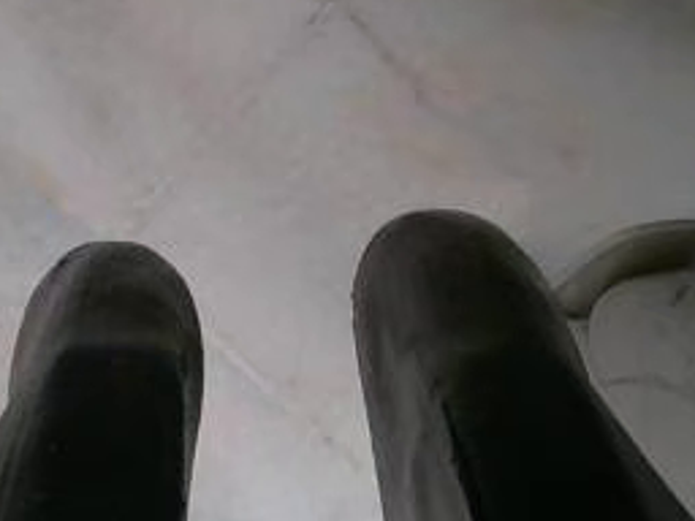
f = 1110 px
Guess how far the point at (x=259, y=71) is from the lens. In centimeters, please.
It's roughly 64.3cm from the lens.
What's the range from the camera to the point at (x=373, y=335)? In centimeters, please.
About 11.8cm.
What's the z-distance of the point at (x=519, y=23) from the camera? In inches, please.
I'd estimate 25.3in.
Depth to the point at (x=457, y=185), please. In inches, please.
25.6in.
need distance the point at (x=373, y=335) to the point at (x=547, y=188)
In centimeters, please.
Around 54.6cm.
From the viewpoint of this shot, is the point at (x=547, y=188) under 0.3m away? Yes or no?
No
